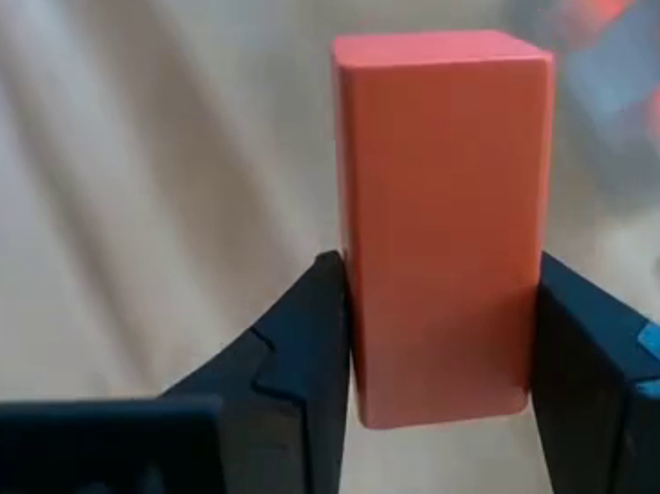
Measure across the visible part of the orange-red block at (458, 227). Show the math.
True size ≈ 3.0 cm
Opposite edges: (341, 232), (543, 225)
Apparent size = sqrt((543 - 341)^2 + (232 - 225)^2) = 202 px
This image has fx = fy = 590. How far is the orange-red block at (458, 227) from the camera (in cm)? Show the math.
Depth = focal length * true size / apparent size = 590 * 3.0 / 202 = 8.8 cm
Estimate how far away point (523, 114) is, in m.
0.080
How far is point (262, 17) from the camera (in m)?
0.281
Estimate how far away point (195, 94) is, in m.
0.274
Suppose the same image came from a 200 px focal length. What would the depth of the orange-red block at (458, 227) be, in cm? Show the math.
Depth = focal length * true size / apparent size = 200 * 3.0 / 202 = 3.0 cm
